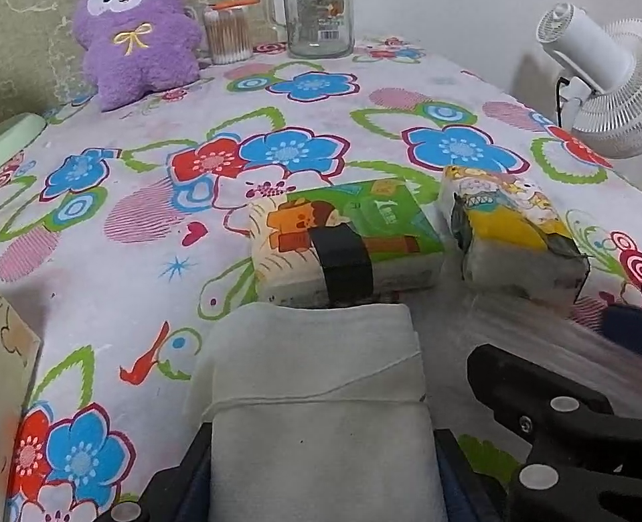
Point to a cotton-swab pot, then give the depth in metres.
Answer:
[229, 31], 0.444 metres

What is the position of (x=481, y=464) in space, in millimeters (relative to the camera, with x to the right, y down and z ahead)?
(52, 63, 112)

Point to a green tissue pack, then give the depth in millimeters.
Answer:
(346, 249), 152 millimeters

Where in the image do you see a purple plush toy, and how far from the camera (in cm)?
(135,35), 36.8 cm

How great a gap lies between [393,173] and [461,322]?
0.11 meters

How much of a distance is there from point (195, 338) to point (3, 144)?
0.41 meters

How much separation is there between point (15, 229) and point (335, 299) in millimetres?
247

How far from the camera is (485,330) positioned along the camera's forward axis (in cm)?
14.7

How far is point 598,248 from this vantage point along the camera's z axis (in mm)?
185

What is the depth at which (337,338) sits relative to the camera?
0.12 m

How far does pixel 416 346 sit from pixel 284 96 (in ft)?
0.96

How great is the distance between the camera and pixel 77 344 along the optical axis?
158 mm

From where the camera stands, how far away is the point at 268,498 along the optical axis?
3.36 inches

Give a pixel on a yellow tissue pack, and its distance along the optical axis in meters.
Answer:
[513,242], 0.135 meters

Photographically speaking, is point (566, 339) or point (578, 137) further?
point (578, 137)

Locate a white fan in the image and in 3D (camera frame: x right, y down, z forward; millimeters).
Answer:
[620,82], at (484, -321, 500)

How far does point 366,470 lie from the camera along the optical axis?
91 millimetres

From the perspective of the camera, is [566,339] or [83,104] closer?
[566,339]

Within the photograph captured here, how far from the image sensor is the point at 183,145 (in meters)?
0.29

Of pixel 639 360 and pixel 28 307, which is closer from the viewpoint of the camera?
pixel 639 360

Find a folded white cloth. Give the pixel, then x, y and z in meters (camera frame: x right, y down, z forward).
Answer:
(319, 450), at (0.000, 0.047, 0.095)

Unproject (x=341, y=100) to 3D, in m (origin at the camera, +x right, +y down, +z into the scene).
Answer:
(0.016, -0.136, 0.329)

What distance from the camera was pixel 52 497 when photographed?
106mm
